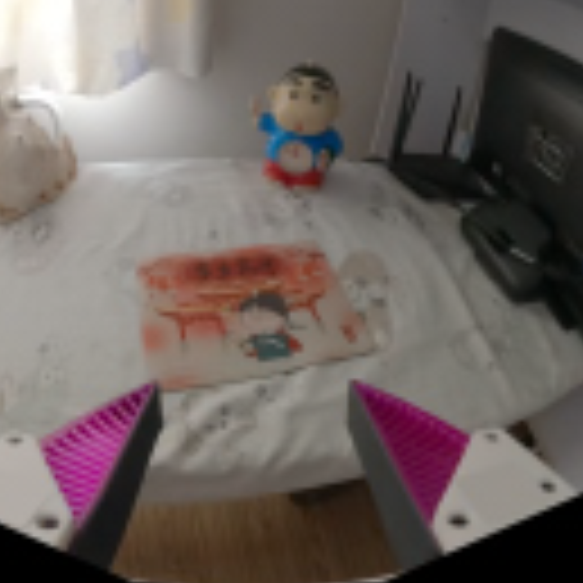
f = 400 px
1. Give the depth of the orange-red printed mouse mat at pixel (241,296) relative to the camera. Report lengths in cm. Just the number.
49.5
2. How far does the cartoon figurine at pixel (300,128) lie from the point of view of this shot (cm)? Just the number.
59.6
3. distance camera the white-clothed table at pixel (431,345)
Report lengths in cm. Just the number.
48.8
